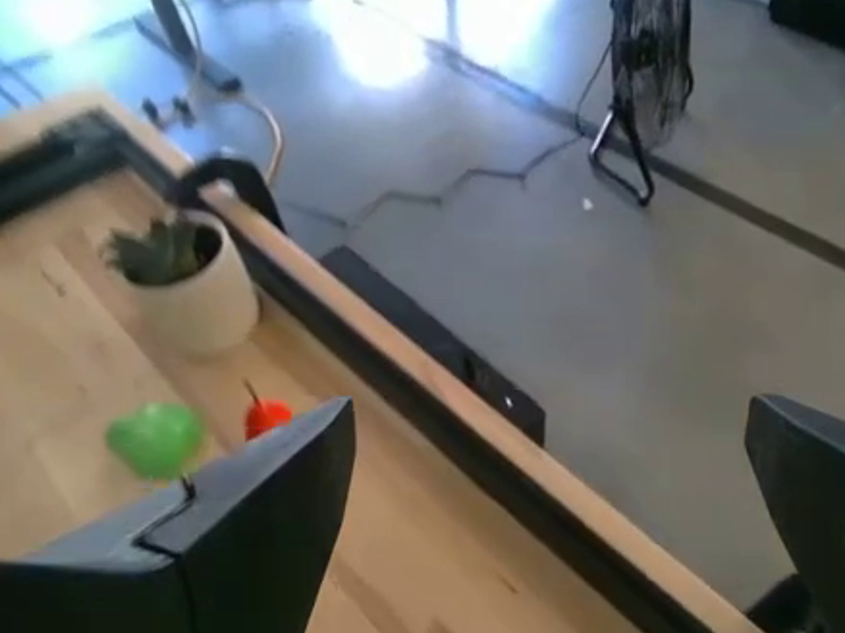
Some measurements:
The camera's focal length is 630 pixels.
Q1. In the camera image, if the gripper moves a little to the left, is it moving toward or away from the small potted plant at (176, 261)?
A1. toward

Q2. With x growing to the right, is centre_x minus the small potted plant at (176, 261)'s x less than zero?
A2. no

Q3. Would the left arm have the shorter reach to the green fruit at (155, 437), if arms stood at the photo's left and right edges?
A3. yes

